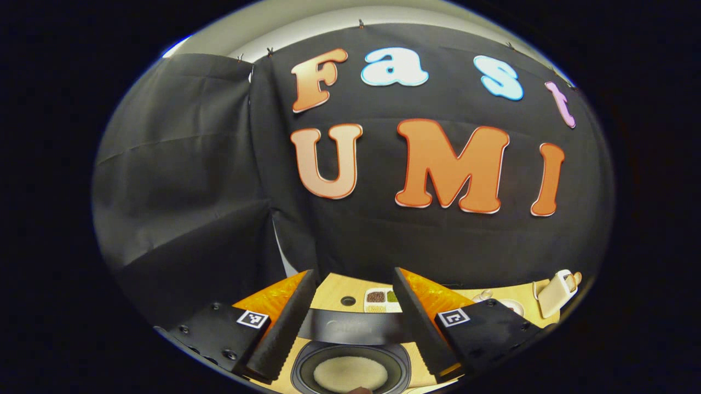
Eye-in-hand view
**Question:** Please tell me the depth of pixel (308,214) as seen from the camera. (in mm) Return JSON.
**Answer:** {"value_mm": 854}

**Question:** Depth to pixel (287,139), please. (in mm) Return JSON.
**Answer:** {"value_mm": 725}

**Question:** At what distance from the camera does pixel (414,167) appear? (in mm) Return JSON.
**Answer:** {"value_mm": 522}

